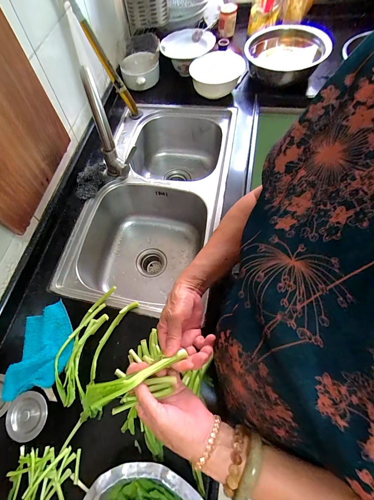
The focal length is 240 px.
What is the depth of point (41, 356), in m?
0.549
